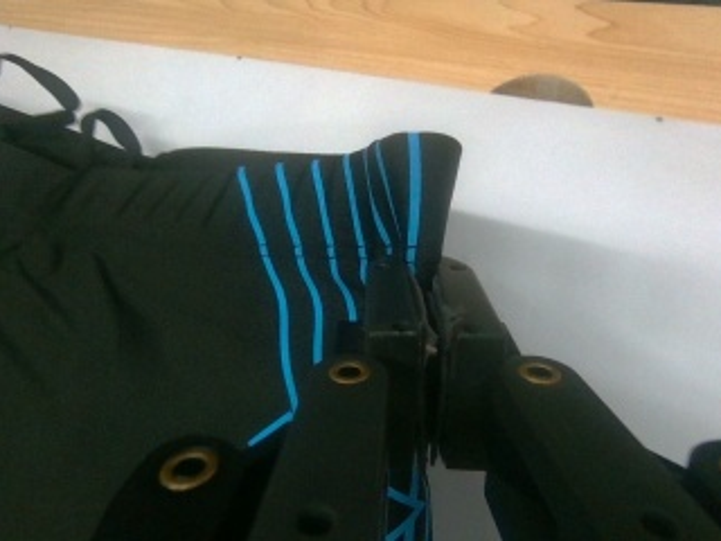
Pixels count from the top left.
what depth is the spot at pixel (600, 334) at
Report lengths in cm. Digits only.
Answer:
14.6
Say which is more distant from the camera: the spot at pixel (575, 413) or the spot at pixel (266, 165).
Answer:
spot at pixel (266, 165)
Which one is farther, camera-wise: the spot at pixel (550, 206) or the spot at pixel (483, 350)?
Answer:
spot at pixel (550, 206)
